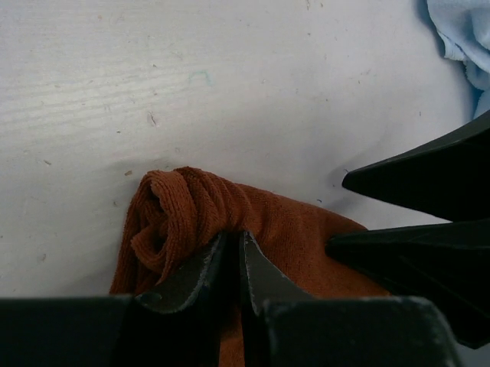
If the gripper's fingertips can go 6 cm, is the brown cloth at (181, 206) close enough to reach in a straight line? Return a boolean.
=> True
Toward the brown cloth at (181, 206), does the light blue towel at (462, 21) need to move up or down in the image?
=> Down
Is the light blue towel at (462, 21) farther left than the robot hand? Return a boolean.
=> False
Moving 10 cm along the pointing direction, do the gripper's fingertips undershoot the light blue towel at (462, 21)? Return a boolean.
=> True
